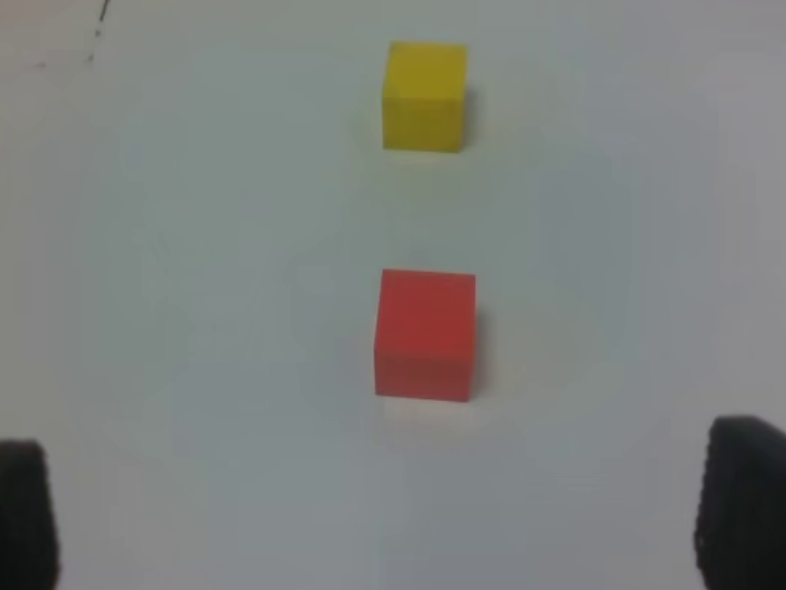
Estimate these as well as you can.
Input: Operator check: the yellow cube located at (425, 98) left or right of TCP?
Output: Aligning the TCP with the yellow cube located at (425, 98) requires a shift to the right.
Input: How far must the end effector move forward until its tips are level with the red cube located at (425, 332)?
Output: The gripper's remaining advance to be level with the red cube located at (425, 332) is 0.229 m.
Input: How far is the yellow cube located at (425, 98) beyond where the jaws currently end, along the gripper axis?
Output: For the fingertips to be even with the yellow cube located at (425, 98), the arm must advance 0.346 m.
Input: how far left-right is the red cube located at (425, 332) relative to the hand
Output: Taken left-right from the claw, the red cube located at (425, 332) is located 0.040 m to the right.
